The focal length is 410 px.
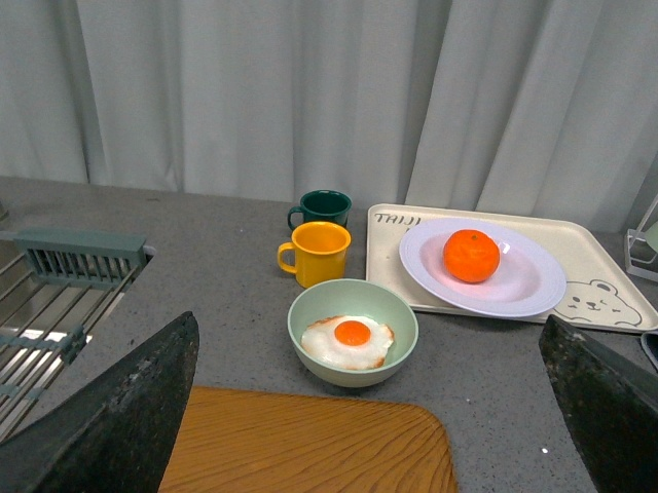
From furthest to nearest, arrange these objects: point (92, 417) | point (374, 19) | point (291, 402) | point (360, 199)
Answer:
point (360, 199)
point (374, 19)
point (291, 402)
point (92, 417)

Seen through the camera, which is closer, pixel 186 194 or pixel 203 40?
pixel 203 40

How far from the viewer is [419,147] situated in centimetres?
66.7

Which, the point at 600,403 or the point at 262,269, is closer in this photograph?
the point at 600,403

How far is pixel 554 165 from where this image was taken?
68.1 centimetres

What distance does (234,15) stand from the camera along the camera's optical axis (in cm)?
59.6

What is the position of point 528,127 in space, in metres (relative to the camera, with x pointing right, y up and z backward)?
(0.309, 0.192, -0.627)

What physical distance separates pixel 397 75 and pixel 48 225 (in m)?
0.608

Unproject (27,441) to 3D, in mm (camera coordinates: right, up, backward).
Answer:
(-45, -28, -60)

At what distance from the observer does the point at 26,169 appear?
31.12 inches

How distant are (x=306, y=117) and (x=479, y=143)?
288 millimetres

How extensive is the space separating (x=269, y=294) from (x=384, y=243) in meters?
0.213

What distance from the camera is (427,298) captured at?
54.6 centimetres

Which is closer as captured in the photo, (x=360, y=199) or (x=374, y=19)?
(x=374, y=19)

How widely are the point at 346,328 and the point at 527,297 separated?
0.877 ft

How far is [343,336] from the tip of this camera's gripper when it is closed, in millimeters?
351

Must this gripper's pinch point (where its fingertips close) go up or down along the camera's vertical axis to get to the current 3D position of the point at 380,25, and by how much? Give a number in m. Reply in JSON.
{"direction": "up", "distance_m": 0.342}

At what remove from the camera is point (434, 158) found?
67.8cm

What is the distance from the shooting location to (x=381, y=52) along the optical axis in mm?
599

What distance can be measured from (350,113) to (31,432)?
25.98 inches

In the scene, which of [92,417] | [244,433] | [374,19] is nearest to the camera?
[92,417]

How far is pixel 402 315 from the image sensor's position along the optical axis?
0.449 meters

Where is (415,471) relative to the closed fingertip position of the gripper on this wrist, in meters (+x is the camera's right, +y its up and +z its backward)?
(0.063, -0.164, -0.237)

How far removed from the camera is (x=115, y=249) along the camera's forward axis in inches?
23.88

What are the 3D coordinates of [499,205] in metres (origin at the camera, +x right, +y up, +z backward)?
(0.301, 0.082, -0.720)

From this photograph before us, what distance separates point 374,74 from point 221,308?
41.0 cm

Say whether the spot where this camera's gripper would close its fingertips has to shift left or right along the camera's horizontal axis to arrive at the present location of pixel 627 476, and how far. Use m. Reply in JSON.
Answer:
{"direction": "right", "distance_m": 0.044}
